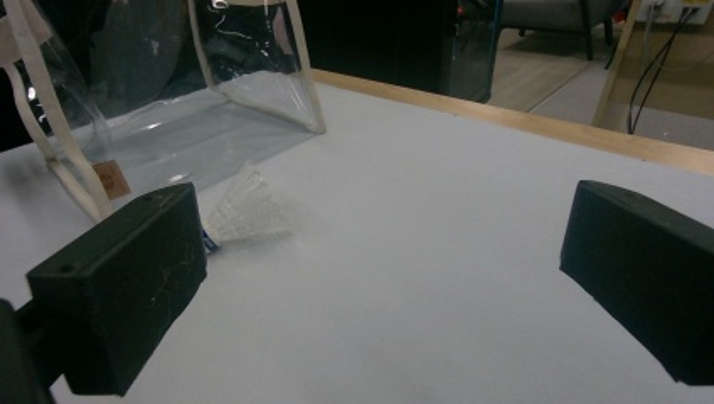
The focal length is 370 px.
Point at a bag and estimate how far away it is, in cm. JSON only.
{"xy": [199, 103], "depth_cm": 54.2}
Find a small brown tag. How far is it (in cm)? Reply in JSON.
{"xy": [108, 169], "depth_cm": 30.0}
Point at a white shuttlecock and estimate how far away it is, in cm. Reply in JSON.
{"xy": [246, 217], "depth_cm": 30.2}
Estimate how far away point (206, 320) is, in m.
0.233
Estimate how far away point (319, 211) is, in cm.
31.9
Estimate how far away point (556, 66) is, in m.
2.662
